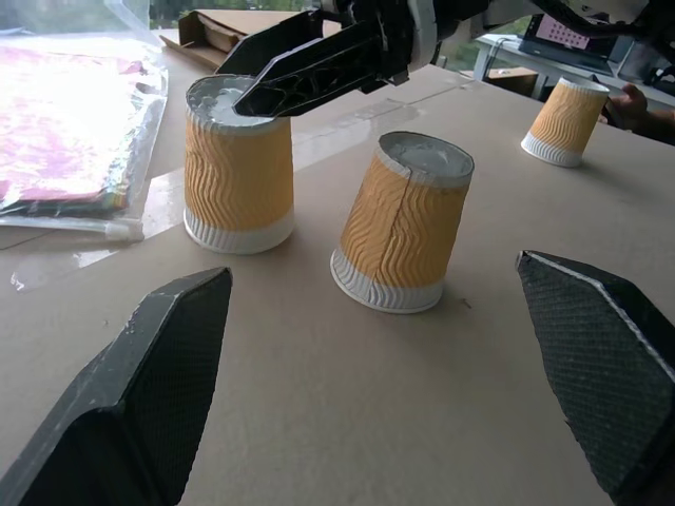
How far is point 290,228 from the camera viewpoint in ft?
0.871

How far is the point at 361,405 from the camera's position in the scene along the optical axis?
179 millimetres

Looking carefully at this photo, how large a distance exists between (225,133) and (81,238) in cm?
10.3

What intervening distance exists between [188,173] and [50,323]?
0.102 meters

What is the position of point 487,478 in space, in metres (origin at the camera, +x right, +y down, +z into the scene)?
(0.058, 0.088, 0.162)

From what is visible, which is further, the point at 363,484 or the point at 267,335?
the point at 267,335

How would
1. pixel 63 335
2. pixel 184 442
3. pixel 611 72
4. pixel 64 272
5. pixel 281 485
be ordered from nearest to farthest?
pixel 184 442 < pixel 281 485 < pixel 63 335 < pixel 64 272 < pixel 611 72

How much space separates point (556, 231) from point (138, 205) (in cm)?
30.9

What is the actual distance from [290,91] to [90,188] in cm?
13.4

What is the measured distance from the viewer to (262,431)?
0.161 metres

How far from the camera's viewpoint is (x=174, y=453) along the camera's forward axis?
0.223 feet

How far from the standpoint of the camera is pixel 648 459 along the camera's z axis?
0.062 metres

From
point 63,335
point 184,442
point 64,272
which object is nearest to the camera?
point 184,442

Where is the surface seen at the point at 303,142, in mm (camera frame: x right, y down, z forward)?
(-33, -101, 380)

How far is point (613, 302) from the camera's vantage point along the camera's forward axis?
0.068m

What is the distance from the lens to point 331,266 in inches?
9.90

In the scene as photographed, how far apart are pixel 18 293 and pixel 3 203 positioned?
0.062m

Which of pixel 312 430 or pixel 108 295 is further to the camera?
pixel 108 295

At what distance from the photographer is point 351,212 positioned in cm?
23.0

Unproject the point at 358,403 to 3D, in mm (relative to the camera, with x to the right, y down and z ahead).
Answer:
(8, 64, 180)

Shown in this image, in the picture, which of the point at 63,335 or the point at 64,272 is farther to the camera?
the point at 64,272

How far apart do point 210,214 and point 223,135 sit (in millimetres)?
49

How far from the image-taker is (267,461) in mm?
152
